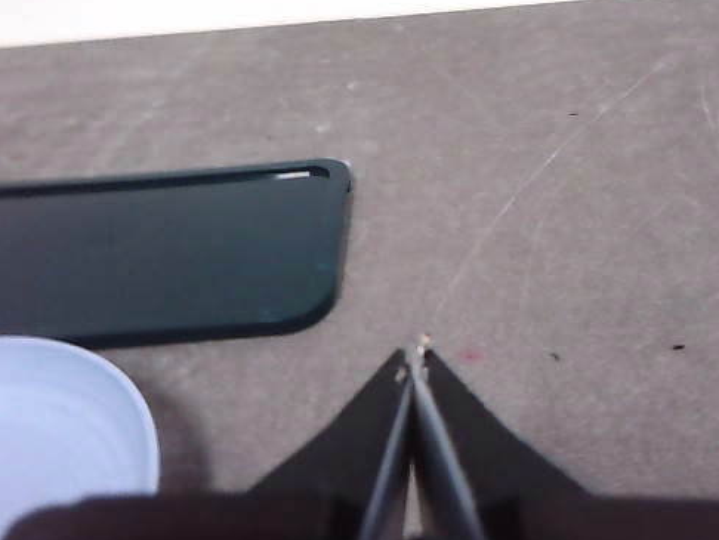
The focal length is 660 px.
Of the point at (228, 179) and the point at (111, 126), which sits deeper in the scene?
the point at (111, 126)

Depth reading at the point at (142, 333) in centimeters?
33.0 centimetres

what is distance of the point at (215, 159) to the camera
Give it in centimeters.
48.5 centimetres

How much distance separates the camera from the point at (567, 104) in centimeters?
49.5 centimetres

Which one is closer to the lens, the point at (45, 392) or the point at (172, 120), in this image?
the point at (45, 392)

